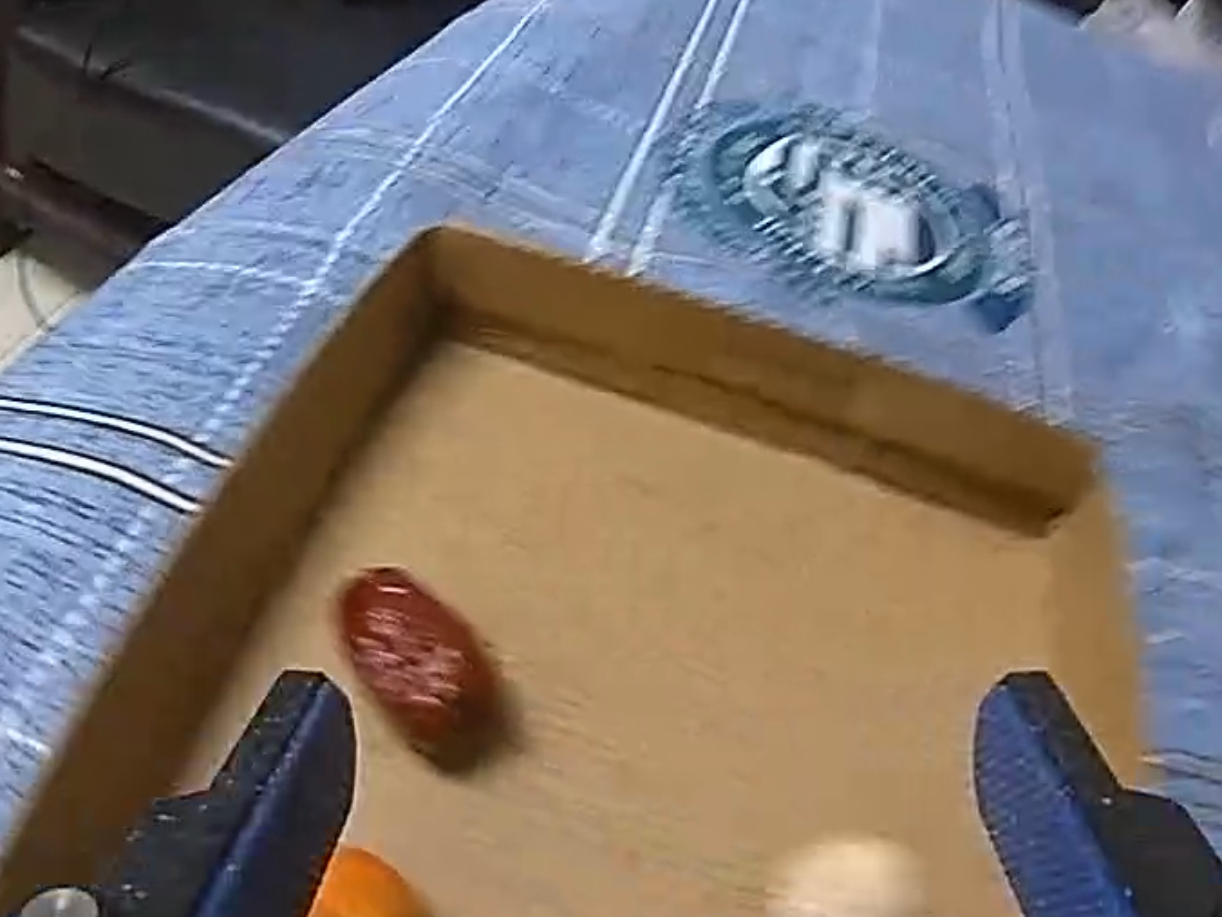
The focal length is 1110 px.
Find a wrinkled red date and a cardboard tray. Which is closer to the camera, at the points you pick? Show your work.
Wrinkled red date: at (405, 642), depth ≈ 21.3 cm
Cardboard tray: at (747, 568), depth ≈ 28.0 cm
Comparison: 21.3 < 28.0
Answer: wrinkled red date
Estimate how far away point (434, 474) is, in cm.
27.6
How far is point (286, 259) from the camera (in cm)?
31.0
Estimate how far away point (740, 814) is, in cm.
22.9
